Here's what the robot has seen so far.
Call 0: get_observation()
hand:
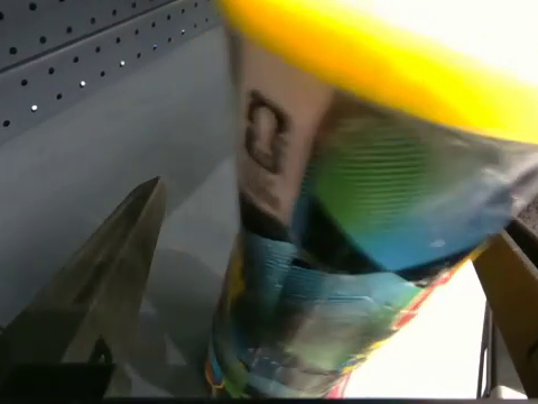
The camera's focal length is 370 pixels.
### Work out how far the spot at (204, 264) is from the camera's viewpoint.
255 mm

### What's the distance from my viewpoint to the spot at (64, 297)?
76 mm

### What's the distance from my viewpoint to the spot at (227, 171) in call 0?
320 mm

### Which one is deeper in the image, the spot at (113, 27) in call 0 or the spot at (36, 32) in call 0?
The spot at (113, 27) in call 0

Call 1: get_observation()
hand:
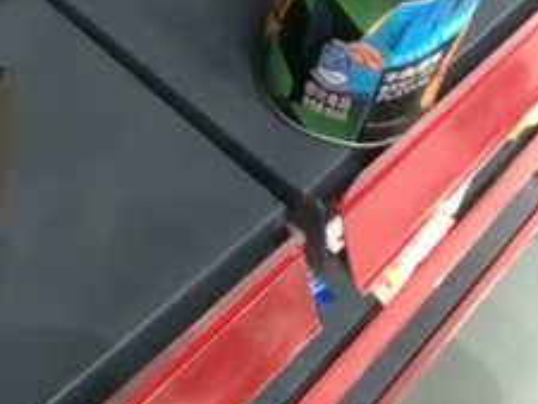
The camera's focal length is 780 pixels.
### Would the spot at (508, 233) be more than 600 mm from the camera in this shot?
Yes

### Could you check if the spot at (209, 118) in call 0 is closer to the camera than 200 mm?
No

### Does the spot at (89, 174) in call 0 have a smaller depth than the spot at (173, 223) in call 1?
No

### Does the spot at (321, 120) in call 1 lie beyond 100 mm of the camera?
Yes

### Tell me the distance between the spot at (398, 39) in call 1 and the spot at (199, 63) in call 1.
87 mm

